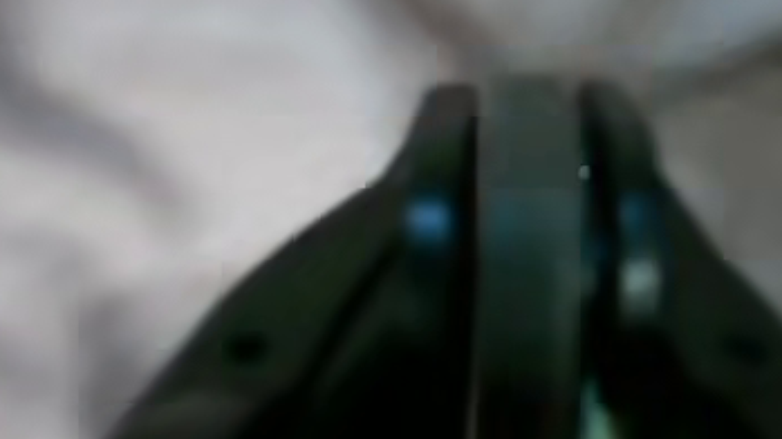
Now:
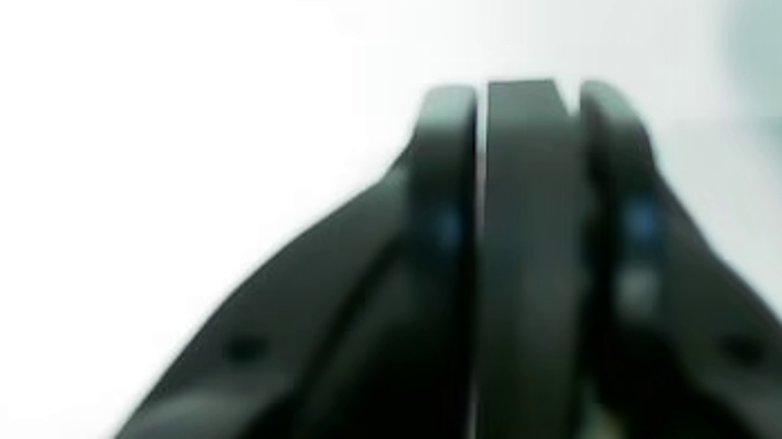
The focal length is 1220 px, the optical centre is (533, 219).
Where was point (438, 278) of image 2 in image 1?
on the gripper
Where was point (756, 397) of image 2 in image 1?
on the gripper
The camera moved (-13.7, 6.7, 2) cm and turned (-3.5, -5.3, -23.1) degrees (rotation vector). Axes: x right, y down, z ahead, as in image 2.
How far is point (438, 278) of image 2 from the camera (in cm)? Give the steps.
Match in image 1: it moves with the camera, so can't triangulate
Estimated depth ≈ 9.7 cm
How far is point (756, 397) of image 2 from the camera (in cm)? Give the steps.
Match in image 1: it moves with the camera, so can't triangulate
Estimated depth ≈ 8.2 cm
